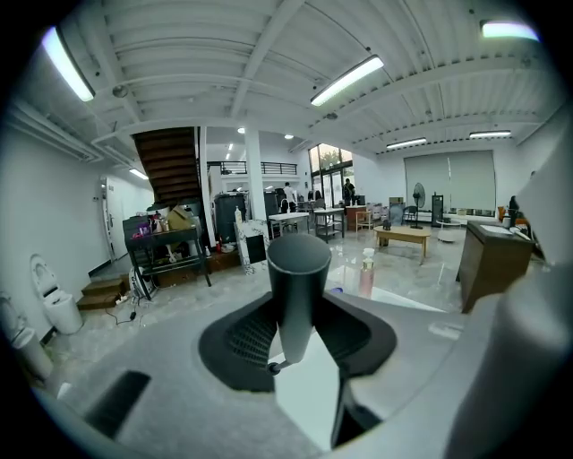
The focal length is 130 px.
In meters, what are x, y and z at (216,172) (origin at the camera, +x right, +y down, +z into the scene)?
(-1.990, -1.477, 3.241)

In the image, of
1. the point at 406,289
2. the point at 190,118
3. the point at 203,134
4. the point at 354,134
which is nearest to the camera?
the point at 406,289

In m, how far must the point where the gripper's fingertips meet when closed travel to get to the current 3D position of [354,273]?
2.041

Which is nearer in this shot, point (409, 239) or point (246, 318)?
point (246, 318)

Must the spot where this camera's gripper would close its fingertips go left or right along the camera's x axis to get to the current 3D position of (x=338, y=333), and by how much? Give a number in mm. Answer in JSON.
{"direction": "right", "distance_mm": 22}

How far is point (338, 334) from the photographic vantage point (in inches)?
2.63

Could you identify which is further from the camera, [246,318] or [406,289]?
[406,289]

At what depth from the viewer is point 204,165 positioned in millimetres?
2219

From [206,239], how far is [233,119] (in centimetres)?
238.6

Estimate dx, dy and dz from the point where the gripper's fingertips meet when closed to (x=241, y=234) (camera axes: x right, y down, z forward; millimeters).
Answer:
(-733, 53, 1834)

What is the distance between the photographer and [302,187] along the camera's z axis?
6.597 m

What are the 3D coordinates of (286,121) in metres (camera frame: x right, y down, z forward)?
(-0.072, -2.467, 2.680)

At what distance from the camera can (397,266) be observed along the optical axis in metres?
1.741

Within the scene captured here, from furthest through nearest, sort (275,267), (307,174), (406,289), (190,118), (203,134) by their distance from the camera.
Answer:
1. (307,174)
2. (203,134)
3. (190,118)
4. (406,289)
5. (275,267)

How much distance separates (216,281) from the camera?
6.043 ft

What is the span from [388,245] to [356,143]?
3.455 metres

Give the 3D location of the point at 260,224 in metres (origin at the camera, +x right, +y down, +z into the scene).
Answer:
(-0.455, -0.043, 2.088)

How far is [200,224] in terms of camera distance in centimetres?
266.0

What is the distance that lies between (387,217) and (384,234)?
12.015 feet

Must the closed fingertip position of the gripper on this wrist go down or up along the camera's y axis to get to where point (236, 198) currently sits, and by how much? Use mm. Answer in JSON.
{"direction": "up", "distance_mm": 613}

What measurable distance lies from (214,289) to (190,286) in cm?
46.1

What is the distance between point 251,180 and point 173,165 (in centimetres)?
210.4

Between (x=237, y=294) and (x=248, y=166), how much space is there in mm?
2186

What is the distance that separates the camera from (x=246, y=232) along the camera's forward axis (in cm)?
198.3

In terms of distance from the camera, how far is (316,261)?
0.208 ft

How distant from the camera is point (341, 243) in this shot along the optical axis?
3.146 metres

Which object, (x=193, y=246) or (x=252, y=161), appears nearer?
(x=193, y=246)
